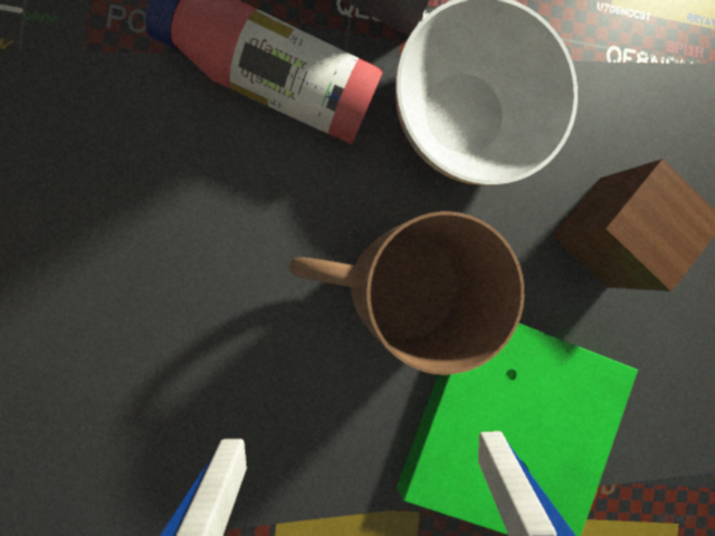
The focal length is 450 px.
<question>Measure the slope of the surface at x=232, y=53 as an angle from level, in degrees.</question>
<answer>31</answer>
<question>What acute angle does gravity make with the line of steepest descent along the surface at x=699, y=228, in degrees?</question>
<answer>90</answer>
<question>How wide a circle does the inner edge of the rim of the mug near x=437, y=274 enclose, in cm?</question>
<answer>7.0</answer>
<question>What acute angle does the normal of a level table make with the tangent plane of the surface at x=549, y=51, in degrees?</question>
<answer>14</answer>
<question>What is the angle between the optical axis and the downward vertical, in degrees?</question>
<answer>8</answer>
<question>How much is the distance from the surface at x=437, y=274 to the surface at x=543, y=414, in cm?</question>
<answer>10.7</answer>
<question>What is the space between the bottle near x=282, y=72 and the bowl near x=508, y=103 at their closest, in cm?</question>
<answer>0.8</answer>
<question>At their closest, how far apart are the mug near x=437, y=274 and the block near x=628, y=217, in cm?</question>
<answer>6.8</answer>
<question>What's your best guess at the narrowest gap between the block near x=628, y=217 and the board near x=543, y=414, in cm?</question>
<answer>4.5</answer>
